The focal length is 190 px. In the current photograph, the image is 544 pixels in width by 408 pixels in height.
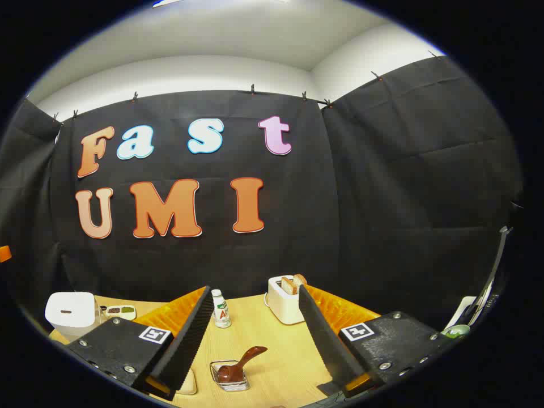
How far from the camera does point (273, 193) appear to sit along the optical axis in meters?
0.975

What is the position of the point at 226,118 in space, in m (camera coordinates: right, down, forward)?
(-0.249, -0.562, 0.910)

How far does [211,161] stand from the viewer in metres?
0.870

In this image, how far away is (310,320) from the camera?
0.103m

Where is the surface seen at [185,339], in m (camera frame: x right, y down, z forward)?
(-0.044, 0.083, 0.062)

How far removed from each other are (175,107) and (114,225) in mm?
843

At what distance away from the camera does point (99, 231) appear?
2.085 feet

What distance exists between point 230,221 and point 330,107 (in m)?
1.127

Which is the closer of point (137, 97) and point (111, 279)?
point (111, 279)

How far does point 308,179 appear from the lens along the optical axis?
1047 millimetres

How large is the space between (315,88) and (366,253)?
1.994 metres

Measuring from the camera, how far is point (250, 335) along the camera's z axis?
19.09 inches

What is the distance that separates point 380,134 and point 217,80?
134.6 cm

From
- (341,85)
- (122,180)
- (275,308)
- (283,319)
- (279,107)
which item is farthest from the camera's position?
(341,85)

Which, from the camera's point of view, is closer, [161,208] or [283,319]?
[283,319]

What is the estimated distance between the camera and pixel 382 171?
0.804m

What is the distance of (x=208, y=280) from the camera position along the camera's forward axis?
0.836 metres

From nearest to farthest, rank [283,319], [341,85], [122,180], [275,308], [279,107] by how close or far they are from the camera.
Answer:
[283,319] < [275,308] < [122,180] < [279,107] < [341,85]

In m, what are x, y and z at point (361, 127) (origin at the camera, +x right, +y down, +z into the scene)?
(0.543, -0.508, 0.890)

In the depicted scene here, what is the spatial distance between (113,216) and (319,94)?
2.219 metres

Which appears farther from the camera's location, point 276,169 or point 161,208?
point 276,169

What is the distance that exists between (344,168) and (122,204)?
1.282 m

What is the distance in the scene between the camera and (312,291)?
0.131 meters
